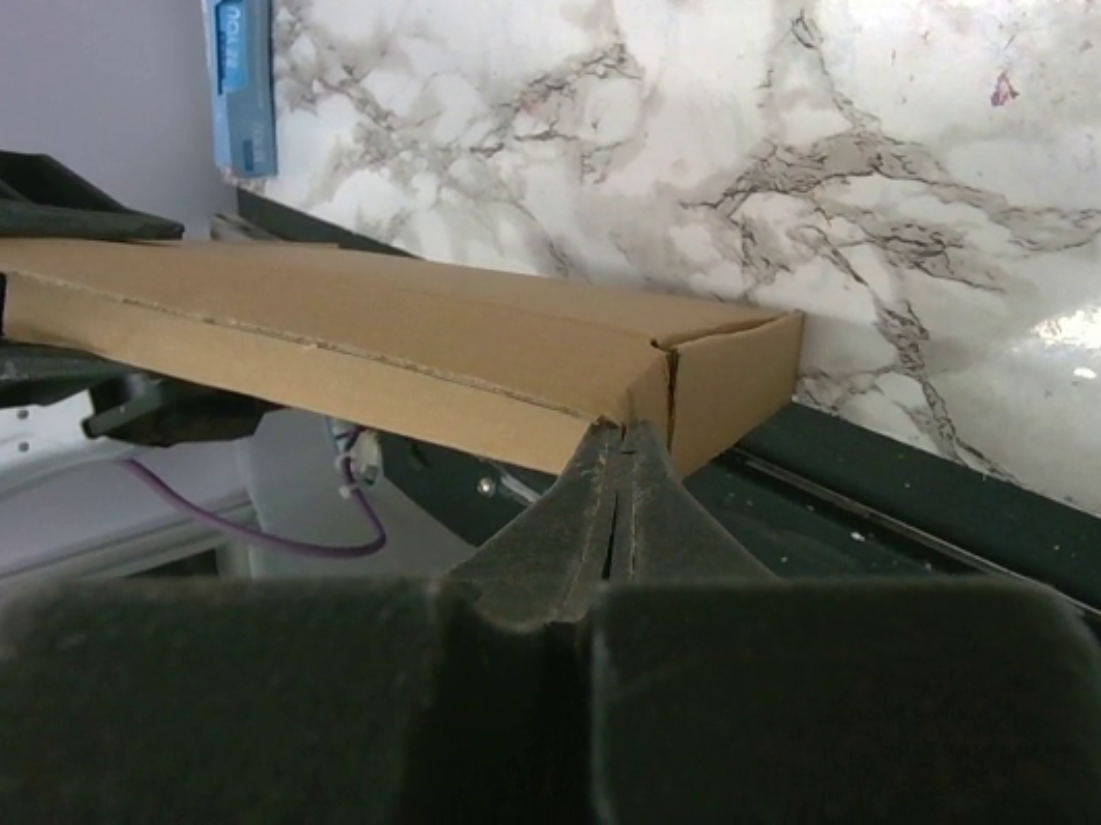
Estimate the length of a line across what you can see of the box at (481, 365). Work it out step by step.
Actual span ≈ 21.9 cm
Edge pixels: (7, 300), (779, 406)
Apparent span = √((779 − 7)² + (406 − 300)²) = 779 px
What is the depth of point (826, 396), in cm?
27.7
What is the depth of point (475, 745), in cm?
4.6
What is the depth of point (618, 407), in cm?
15.5
